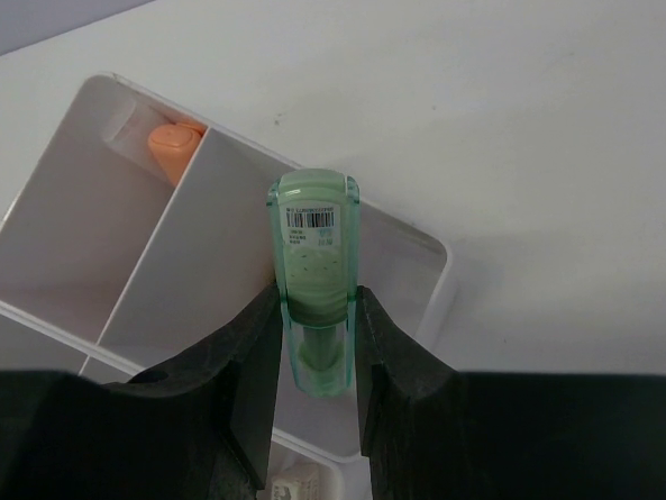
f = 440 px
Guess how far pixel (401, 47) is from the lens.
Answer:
284 mm
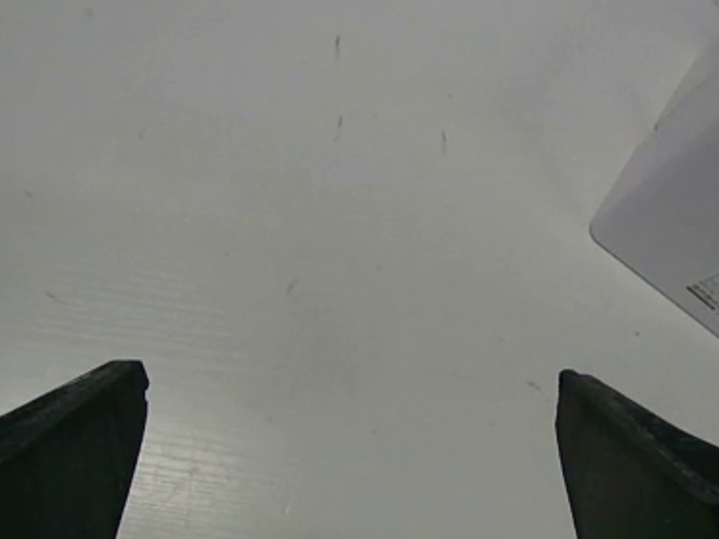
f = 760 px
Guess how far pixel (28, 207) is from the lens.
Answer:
383 mm
